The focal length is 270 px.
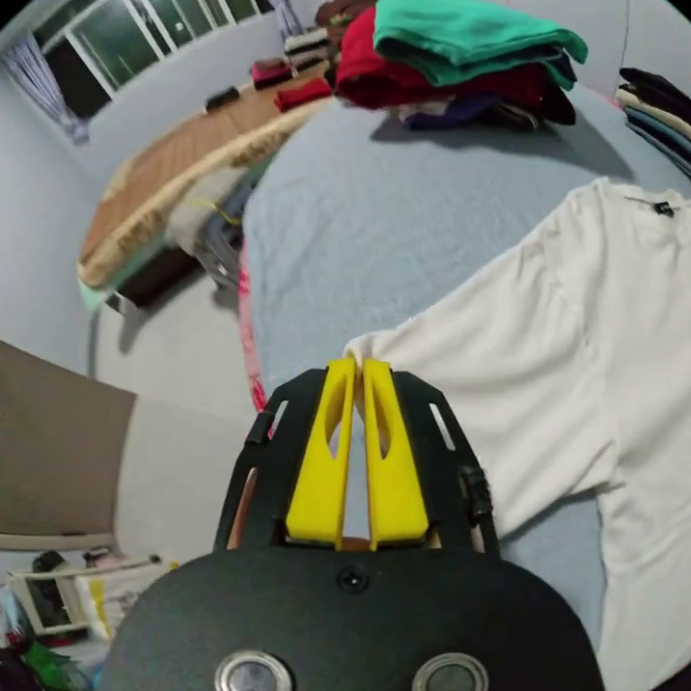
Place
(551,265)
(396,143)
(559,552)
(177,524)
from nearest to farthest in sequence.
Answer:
(559,552), (551,265), (396,143), (177,524)

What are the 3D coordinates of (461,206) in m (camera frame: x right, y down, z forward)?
(0.132, -0.164, 0.276)

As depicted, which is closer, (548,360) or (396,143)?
(548,360)

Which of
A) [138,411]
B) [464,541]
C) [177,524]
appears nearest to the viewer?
[464,541]

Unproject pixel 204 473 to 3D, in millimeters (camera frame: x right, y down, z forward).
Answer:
(-697, 608, 1129)

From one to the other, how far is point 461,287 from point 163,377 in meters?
1.664

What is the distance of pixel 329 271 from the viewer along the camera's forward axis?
0.905 ft

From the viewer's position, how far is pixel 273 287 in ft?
0.931

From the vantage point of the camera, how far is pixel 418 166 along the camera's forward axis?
1.042ft

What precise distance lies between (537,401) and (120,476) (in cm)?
202.7

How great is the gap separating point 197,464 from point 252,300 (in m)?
1.248

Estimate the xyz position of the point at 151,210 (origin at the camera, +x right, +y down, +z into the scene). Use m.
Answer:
(-1.016, -0.722, 1.123)

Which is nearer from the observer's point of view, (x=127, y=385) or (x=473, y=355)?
(x=473, y=355)

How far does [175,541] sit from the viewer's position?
3.363 ft

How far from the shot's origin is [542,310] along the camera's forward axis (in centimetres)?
21.0

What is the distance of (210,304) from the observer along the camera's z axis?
1479 millimetres

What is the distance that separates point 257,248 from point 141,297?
1829mm

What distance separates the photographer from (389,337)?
0.223 meters

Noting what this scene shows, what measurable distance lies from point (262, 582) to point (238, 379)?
51.93 inches

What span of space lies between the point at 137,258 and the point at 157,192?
389 millimetres

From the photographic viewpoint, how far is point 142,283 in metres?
1.482

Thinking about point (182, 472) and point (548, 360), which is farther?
point (182, 472)

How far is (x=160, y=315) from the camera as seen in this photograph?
157.7 centimetres
